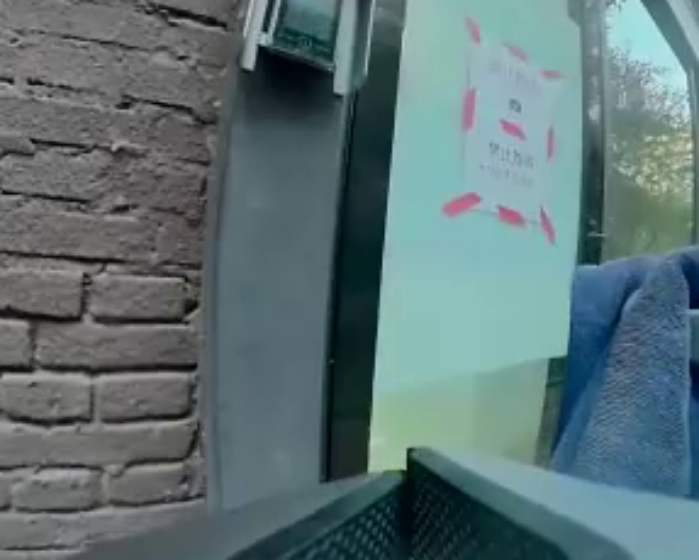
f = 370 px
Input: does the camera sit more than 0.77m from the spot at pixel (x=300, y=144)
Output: No
